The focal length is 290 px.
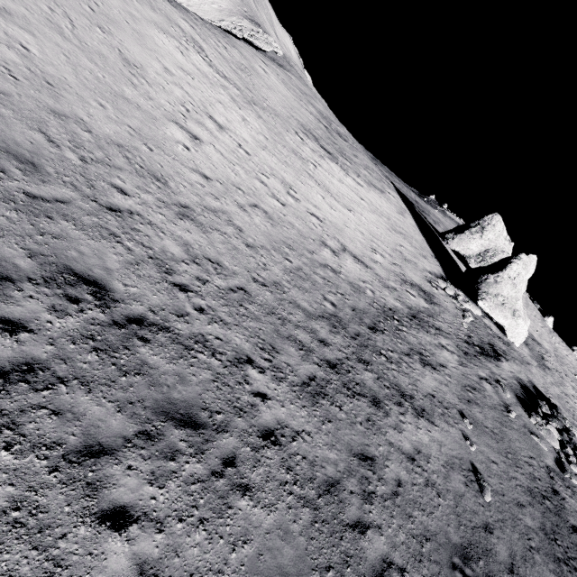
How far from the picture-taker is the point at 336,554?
22.0 ft

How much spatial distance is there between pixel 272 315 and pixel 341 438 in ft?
15.4

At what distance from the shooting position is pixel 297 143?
76.9 feet

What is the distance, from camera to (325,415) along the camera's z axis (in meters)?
9.34

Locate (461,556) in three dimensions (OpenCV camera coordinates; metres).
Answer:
(5.16, 8.02, 8.62)

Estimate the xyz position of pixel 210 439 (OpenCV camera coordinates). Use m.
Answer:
(-1.80, 3.49, 6.68)

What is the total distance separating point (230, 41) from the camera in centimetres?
2589

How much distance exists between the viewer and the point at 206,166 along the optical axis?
14031 millimetres

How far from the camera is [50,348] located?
5.85 m

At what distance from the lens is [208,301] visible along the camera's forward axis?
9.48m

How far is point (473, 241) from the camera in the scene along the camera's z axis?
34594 mm

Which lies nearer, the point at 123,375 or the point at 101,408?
the point at 101,408

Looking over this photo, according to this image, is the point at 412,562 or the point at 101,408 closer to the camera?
the point at 101,408

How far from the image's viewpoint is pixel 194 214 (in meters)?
11.7

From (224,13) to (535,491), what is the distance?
244 ft

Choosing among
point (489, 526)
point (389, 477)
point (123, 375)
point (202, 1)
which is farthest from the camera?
point (202, 1)

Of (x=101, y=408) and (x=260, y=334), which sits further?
(x=260, y=334)

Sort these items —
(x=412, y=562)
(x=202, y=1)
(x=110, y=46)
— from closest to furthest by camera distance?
1. (x=412, y=562)
2. (x=110, y=46)
3. (x=202, y=1)

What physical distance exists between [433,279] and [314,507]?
68.8ft

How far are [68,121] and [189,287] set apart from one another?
719 cm

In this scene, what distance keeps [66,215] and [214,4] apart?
68.2m

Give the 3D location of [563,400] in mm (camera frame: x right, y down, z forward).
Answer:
(22689, 9246, 23766)

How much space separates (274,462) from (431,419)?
8297 millimetres
